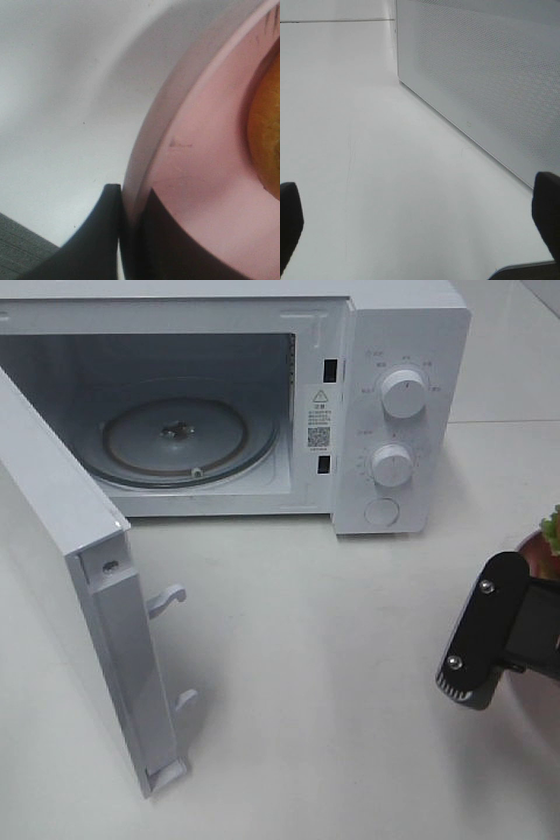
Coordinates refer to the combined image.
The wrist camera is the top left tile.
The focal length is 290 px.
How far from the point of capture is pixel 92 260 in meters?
0.067

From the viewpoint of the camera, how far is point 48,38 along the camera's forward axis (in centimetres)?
16.4

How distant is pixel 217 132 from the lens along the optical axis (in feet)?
0.384

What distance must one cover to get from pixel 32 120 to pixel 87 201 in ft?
0.274

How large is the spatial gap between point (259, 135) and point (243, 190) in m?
0.029

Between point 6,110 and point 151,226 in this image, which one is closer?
point 151,226

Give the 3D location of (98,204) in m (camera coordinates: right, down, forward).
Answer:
(-0.014, 0.021, 0.097)

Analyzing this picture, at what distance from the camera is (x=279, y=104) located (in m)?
0.113

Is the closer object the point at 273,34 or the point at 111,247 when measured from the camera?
the point at 111,247

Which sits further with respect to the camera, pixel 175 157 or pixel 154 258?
pixel 175 157

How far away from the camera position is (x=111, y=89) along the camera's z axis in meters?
0.198

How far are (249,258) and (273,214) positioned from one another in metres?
0.024

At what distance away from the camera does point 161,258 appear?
0.069 meters

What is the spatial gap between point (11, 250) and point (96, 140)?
1.101 m

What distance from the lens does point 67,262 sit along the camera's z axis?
6.6 cm

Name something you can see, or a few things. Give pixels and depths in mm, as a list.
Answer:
- pink plate (196,175): 120 mm

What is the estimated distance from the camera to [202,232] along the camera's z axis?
0.132 metres

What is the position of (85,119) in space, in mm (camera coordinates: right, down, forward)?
(-38, -14, 199)
